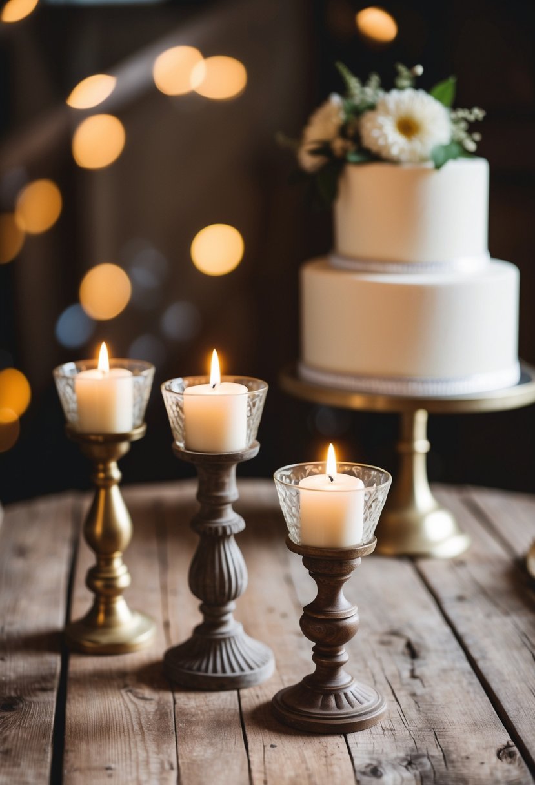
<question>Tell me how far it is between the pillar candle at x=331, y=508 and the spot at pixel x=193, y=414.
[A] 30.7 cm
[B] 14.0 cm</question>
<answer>B</answer>
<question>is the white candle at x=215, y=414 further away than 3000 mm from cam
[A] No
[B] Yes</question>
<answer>A</answer>
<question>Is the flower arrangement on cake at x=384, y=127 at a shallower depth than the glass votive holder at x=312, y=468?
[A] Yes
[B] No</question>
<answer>B</answer>
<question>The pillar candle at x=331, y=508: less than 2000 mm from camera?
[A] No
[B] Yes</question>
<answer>B</answer>
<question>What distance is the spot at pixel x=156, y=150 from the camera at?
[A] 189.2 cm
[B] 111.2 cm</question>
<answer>A</answer>
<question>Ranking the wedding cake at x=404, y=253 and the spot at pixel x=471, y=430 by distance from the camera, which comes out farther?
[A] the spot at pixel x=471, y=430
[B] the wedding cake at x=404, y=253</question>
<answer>A</answer>
